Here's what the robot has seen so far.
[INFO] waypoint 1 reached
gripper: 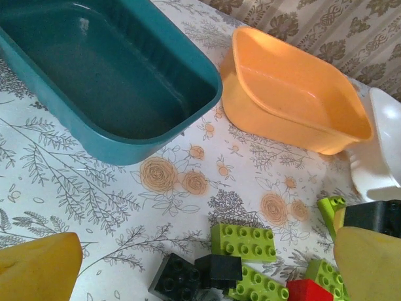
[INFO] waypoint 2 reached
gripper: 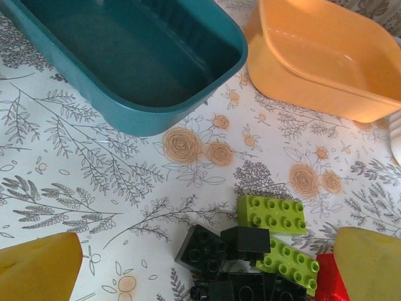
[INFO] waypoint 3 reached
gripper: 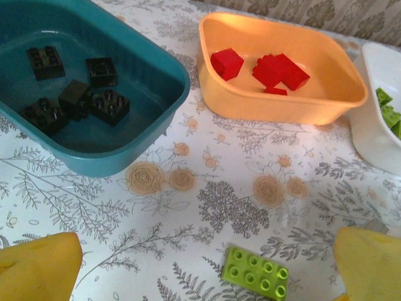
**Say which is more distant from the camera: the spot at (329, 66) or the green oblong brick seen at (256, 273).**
spot at (329, 66)

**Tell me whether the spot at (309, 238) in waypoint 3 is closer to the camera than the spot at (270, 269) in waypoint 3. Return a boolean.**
false

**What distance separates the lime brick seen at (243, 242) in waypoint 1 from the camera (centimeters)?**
24.5

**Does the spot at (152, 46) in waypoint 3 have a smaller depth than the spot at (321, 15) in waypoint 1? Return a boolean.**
true

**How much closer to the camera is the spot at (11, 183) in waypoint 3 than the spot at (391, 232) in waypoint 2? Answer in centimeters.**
6.5

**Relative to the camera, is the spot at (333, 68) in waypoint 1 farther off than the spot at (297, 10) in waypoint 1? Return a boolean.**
false

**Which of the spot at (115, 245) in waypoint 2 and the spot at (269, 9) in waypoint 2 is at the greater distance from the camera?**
spot at (269, 9) in waypoint 2

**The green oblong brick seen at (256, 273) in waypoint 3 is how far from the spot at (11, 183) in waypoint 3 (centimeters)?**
24.7

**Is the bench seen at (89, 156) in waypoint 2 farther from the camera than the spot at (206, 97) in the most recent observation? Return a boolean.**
false

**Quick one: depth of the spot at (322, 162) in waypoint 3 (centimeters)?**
35.5

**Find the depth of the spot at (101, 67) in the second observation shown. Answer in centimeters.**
25.8

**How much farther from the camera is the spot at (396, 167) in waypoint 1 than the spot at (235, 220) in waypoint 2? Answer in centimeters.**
24.6

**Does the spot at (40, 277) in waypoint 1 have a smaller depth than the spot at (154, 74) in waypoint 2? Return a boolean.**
true

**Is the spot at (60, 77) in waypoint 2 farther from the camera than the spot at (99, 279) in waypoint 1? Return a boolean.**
true

